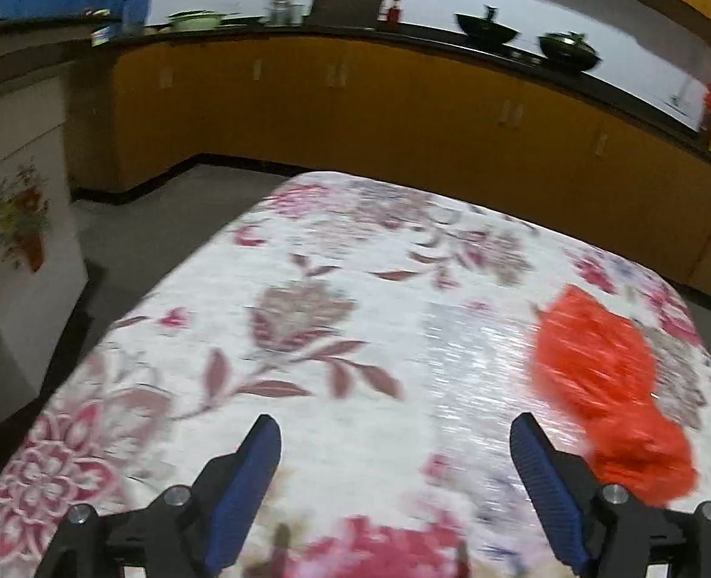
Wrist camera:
<question>So how far away from us is the flowered table at (339, 319) in this picture?</question>
<answer>0.26 meters</answer>
<question>Find the real distance, not the image one, between the spot at (400, 155) and the flowered table at (339, 319).</question>
<answer>1.48 meters</answer>
<question>Straight-line distance, the spot at (464, 107) to the spot at (624, 190)?</question>
<answer>0.80 meters</answer>
<question>what is distance of the spot at (464, 107) to the camera</question>
<answer>1.39 meters</answer>
<question>what depth is the spot at (400, 155) at</question>
<answer>1.59 meters</answer>
<question>I need the actual distance from the spot at (384, 75) to the spot at (611, 215), not the on-screen one.</question>
<answer>1.18 meters</answer>
